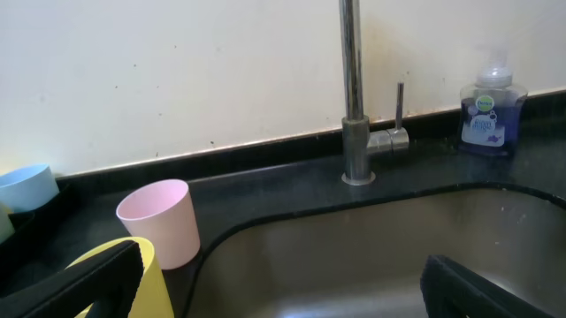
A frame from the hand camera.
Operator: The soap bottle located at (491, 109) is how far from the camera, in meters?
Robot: About 0.439m.
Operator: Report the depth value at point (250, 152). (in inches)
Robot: About 19.5in.
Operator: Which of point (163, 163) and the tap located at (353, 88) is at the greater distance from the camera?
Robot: Point (163, 163).
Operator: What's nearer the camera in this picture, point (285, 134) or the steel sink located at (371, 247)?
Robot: The steel sink located at (371, 247).
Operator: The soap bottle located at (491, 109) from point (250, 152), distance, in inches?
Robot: About 15.1in.
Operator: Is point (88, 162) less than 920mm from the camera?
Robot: Yes.
